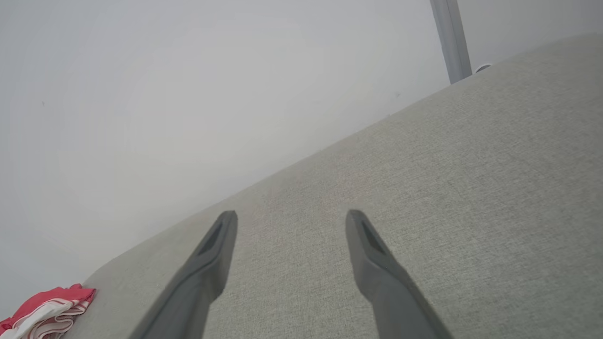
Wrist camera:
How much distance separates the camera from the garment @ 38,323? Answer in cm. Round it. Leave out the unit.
39

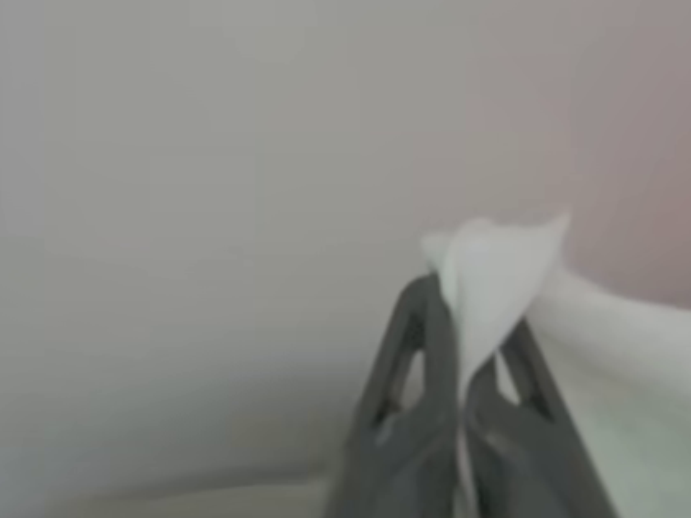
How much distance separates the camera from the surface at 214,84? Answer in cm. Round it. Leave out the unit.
32

